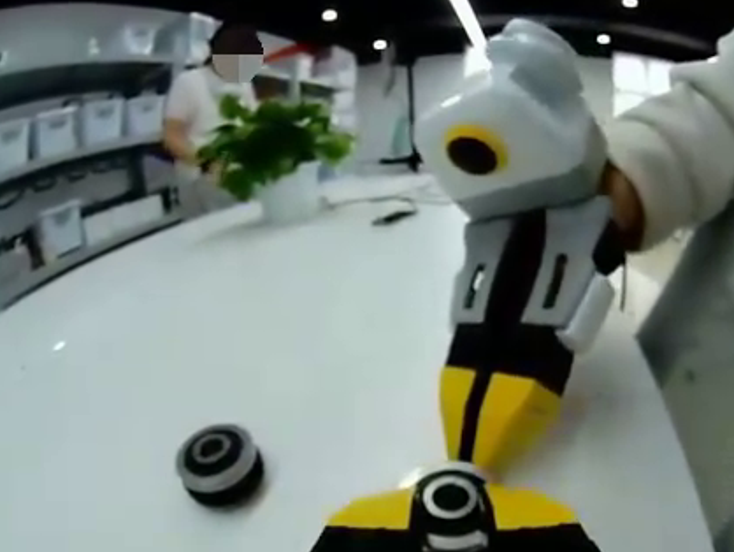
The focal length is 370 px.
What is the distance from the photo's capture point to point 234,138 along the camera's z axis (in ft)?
2.385

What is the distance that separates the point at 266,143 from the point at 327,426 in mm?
683

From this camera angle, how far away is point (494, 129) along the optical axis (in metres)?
0.134

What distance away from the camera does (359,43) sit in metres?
4.685

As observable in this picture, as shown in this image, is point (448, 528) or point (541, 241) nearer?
point (448, 528)

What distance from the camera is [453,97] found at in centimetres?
14.2

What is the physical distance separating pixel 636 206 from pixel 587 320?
0.097 metres

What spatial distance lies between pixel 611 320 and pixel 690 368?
0.278ft

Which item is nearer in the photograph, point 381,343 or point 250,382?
point 250,382

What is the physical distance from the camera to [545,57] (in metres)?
0.122

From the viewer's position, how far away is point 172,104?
135.2 centimetres

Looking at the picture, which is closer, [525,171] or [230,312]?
[525,171]

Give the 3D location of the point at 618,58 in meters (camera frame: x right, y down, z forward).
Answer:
(3.285, -3.247, 3.733)

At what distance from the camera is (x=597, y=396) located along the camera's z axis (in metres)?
0.171

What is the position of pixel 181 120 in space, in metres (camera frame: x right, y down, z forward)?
(-0.820, -0.670, 1.369)

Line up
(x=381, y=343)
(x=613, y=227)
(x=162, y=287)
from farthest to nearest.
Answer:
(x=162, y=287) → (x=381, y=343) → (x=613, y=227)

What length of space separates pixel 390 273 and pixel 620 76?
5.580 meters

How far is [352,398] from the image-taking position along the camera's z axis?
206 millimetres

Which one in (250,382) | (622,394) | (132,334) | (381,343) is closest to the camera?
(622,394)

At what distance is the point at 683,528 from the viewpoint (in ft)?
0.262

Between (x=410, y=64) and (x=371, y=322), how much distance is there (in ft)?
7.122

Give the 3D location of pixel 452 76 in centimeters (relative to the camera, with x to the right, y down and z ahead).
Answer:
(108.0, -291.9, 477.1)

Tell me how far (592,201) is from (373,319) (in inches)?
7.85
